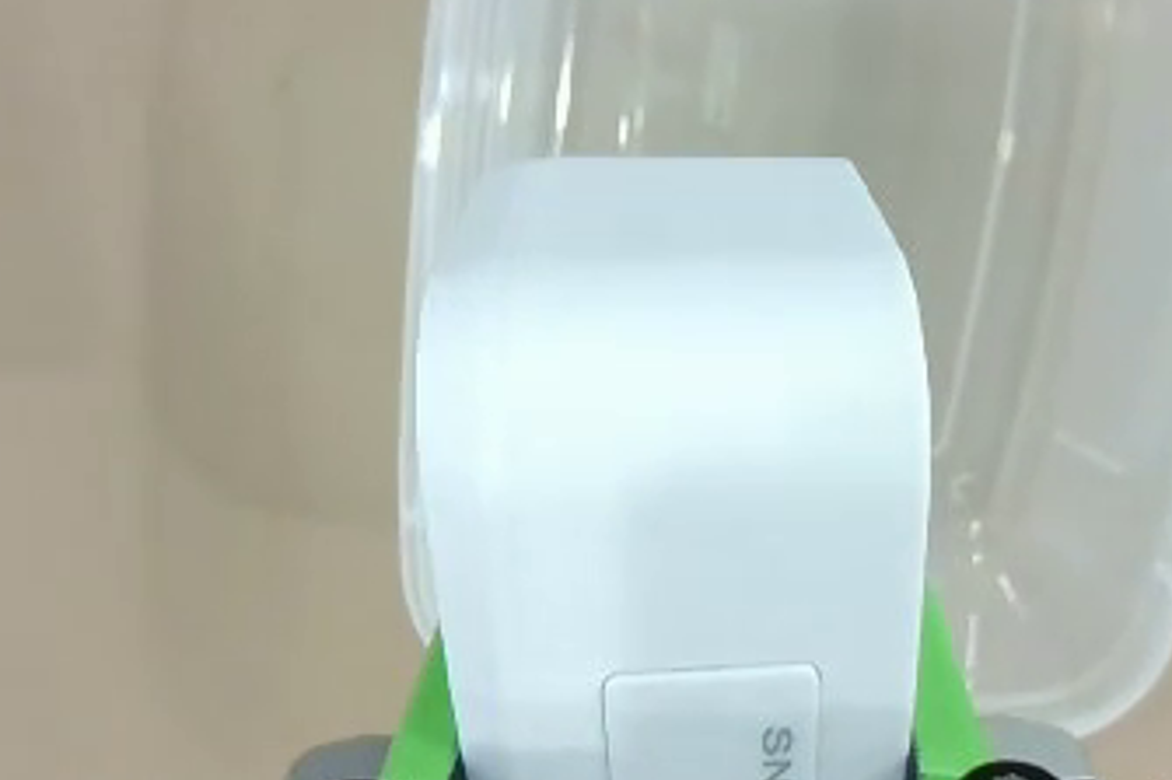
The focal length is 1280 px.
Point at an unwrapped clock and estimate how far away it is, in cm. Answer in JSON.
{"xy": [666, 550], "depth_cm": 10.6}
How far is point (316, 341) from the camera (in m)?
0.406
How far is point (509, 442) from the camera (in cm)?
10.3
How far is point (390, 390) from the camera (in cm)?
41.0
